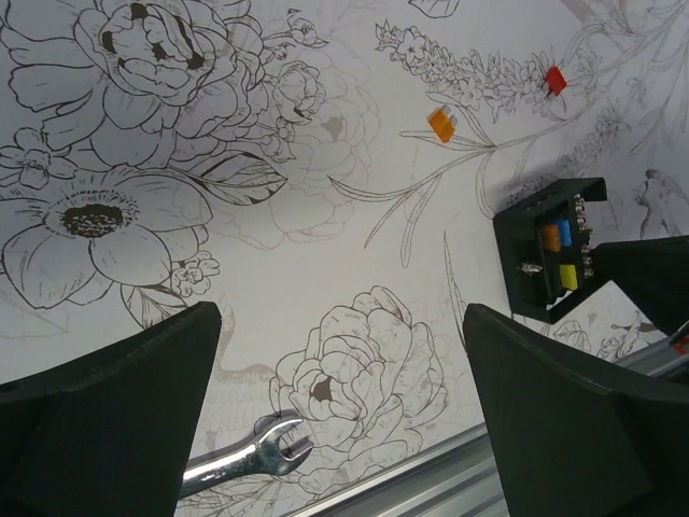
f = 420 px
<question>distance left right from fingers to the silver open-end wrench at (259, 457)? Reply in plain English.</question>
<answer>I need to move sideways to line up with the silver open-end wrench at (259, 457), and the move is 1.6 inches to the left.</answer>
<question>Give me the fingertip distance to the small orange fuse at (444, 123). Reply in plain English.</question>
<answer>From the fingertips, the distance to the small orange fuse at (444, 123) comes to 6.9 inches.</answer>
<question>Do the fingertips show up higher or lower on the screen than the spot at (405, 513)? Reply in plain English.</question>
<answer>In the shot, the fingertips appear higher than the spot at (405, 513).</answer>
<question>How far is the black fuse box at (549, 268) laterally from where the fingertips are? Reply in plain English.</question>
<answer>The TCP must translate sideways to align with the black fuse box at (549, 268), by 6.1 inches to the right.</answer>
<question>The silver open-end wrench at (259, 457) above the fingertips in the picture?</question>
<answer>No.</answer>
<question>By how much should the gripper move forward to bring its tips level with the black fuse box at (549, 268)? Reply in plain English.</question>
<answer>Moving straight along its axis, the tool tip reaches the level of the black fuse box at (549, 268) after 4.3 inches.</answer>
